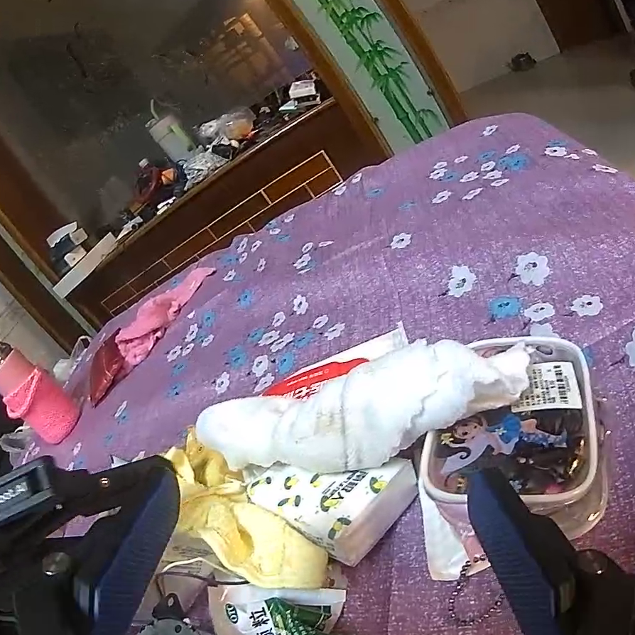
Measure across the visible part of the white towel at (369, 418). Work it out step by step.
Physical size ≈ 4.2 cm
Opposite edges: (354, 368), (384, 462)
Size in pixels = √((384 - 354)² + (462 - 368)²) = 99 px
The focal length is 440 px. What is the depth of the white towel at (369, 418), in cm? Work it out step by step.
Distance = focal length × physical size / size in pixels = 440 × 4.2 / 99 = 18.7 cm
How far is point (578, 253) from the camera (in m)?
0.23
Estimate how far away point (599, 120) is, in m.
1.85
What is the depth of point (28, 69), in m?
1.02
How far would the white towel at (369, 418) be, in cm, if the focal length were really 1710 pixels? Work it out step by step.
Distance = focal length × physical size / size in pixels = 1710 × 4.2 / 99 = 72.5 cm
